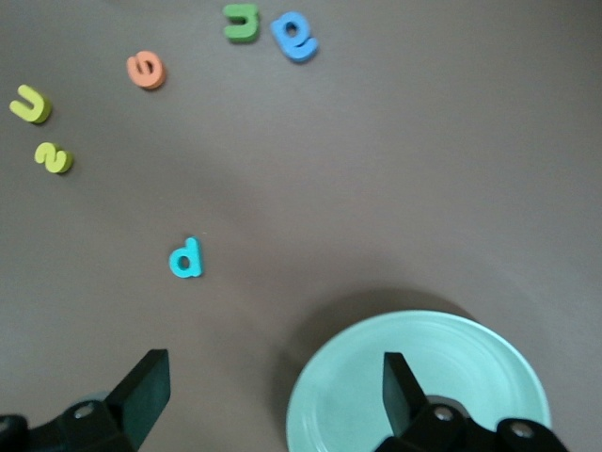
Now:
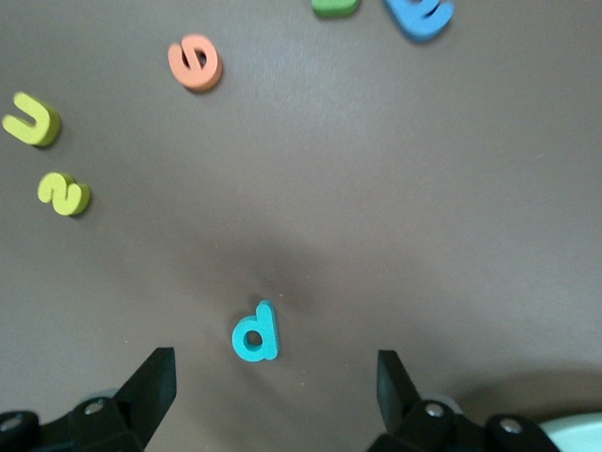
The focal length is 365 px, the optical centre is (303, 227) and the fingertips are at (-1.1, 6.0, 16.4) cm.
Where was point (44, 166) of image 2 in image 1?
[39, 137]
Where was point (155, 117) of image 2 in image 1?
[119, 106]
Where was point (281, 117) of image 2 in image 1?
[207, 108]
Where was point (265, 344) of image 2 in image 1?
[193, 265]
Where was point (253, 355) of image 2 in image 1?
[184, 273]
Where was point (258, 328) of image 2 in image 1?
[187, 254]
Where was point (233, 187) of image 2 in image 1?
[174, 155]
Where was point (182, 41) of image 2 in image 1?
[136, 56]
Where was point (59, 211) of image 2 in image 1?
[50, 169]
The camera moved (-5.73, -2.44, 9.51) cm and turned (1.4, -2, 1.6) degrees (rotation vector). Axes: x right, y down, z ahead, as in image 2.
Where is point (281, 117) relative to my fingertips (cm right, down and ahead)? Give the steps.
Match in image 1: (207, 108)
Lens distortion: small
Without the rotation = (207, 108) rotated by (-1.4, 2, -1.6) degrees = (218, 121)
Shift in x = 218 - 281 = -63 px
Pixels from centre = 218 - 303 = -85 px
Depth = (focal length * move right - pixels from centre * move ahead) / shift = (365 * (-5.73) - (-85) * 9.51) / (-63) = (-2091.45 - (-808.35)) / (-63) = -1283.1 / (-63) = 20.4 cm
Right of the camera = (x - centre x) * depth / focal length = (281 - 303) * 20.4 / 365 = -1.2 cm
Down from the camera = (y - centre y) * depth / focal length = (117 - 227) * 20.4 / 365 = -6.1 cm
From the fingertips = (right, down, depth) - fingertips = (-1.2, -6.1, 20.4) - (-1.1, 6.0, 16.4) = (-0.1, -12.1, 4.0) cm
Between the fingers? no
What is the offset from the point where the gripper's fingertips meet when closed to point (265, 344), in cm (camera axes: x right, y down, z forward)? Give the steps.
Match in image 1: (193, 265)
Lens distortion: small
Without the rotation = (193, 265) rotated by (-1.4, 2, -1.6) degrees = (208, 276)
Shift in y = 276 - 344 = -68 px
Pixels from centre = 276 - 227 = 49 px
Depth = (focal length * move down - pixels from centre * move ahead) / shift = (365 * (-2.44) - 49 * 9.51) / (-68) = (-890.6 - 465.99) / (-68) = -1356.59 / (-68) = 19.9 cm
Right of the camera = (x - centre x) * depth / focal length = (265 - 303) * 19.9 / 365 = -2.1 cm
Down from the camera = (y - centre y) * depth / focal length = (344 - 227) * 19.9 / 365 = 6.4 cm
From the fingertips = (right, down, depth) - fingertips = (-2.1, 6.4, 19.9) - (-1.1, 6.0, 16.4) = (-1.0, 0.4, 3.5) cm
Between the fingers? no
